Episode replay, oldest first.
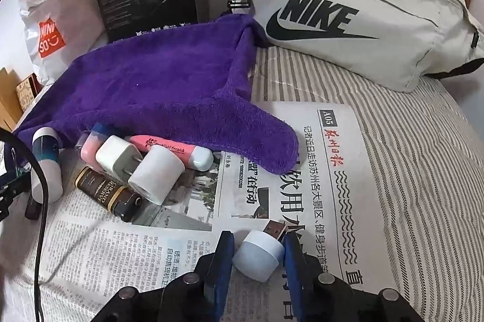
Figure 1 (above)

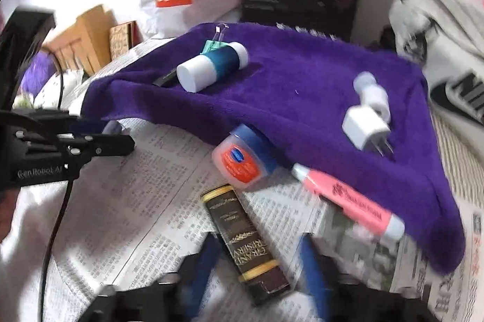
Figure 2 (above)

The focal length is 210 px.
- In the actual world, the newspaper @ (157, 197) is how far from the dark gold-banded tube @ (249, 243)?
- approx. 3.0 in
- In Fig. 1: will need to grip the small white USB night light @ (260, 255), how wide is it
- approx. 0.9 in
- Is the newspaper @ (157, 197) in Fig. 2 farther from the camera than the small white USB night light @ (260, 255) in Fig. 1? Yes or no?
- yes
